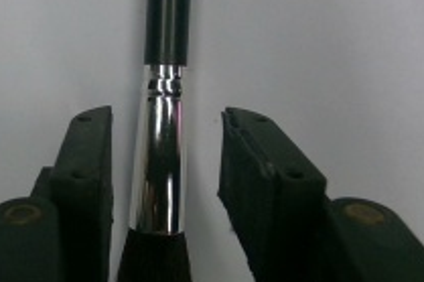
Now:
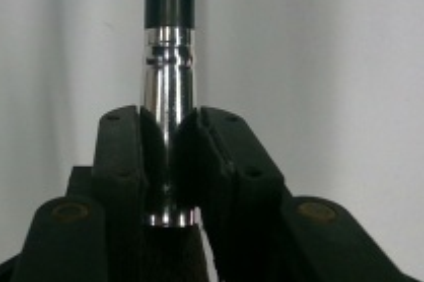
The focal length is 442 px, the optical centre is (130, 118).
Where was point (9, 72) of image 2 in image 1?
[44, 105]
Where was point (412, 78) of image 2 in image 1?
out of view
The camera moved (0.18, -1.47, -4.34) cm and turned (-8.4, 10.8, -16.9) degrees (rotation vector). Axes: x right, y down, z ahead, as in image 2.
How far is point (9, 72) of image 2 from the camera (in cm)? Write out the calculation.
Match in image 1: (44, 105)
Lens distortion: small
With the camera's turn undone = (44, 105) rotated by (8.4, -10.8, 16.9) degrees = (-30, -2)
Parallax in y = -2 − 72 = -74 px
Pixels from centre = -2 − 118 = -120 px
Depth = (focal length × move down − pixels from centre × move ahead) ÷ parallax = (442 × (-1.47) − (-120) × (-4.34)) ÷ (-74) = (-649.74 − 520.8) ÷ (-74) = -1170.54 ÷ (-74) = 15.8 cm
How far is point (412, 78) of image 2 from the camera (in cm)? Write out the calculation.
Match in image 1: out of view, so can't triangulate
Depth by eye ≈ 18.4 cm
